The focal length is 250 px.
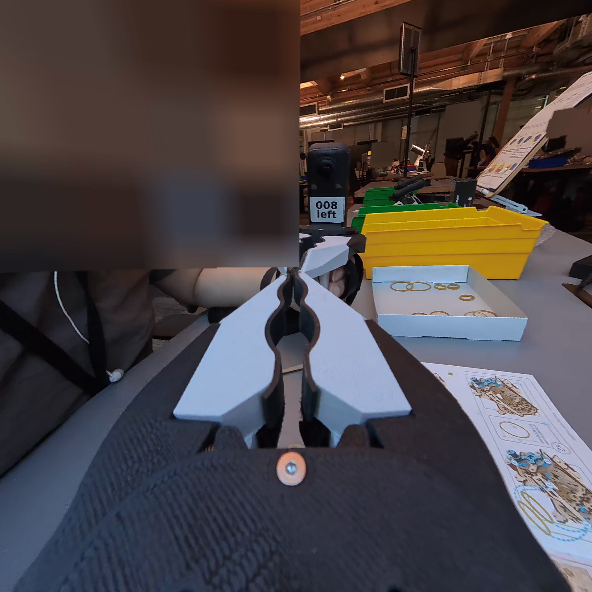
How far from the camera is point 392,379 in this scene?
7.3cm

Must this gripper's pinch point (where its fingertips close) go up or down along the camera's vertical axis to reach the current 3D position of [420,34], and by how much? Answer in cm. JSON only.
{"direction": "up", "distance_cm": 213.5}

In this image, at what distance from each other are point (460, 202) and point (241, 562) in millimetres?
1228

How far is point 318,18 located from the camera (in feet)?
12.258

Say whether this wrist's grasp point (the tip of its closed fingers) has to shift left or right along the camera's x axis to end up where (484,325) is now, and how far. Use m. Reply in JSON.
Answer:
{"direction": "right", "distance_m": 0.233}

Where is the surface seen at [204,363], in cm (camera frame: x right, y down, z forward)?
(-2.9, 2.1, 7.9)

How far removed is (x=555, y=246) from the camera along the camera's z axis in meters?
0.580

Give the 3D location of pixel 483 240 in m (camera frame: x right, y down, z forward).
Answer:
(0.321, -0.095, 0.424)

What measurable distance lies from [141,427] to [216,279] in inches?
14.83

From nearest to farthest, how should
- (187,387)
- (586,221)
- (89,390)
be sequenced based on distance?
(187,387), (89,390), (586,221)

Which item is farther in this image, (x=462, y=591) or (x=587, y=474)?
(x=587, y=474)

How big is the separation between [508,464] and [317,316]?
0.668ft

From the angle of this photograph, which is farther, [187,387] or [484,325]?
[484,325]

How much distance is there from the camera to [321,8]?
3629 mm

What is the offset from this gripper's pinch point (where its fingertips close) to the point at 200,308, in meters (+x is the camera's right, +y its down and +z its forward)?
(-0.286, 0.052, 0.597)

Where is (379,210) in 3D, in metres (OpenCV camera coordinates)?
(0.282, -0.290, 0.844)

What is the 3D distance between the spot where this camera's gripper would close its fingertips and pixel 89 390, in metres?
0.300

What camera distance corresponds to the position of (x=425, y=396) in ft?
0.225

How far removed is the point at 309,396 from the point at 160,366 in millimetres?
325

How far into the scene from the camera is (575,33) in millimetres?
4385

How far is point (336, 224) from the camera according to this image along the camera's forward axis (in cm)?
29.2

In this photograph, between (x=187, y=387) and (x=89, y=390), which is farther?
(x=89, y=390)

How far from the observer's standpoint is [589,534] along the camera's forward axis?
14.4 centimetres

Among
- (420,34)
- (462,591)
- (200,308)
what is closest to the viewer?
(462,591)

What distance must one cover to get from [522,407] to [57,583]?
31.0 centimetres

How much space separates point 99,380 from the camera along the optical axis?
29.7 cm
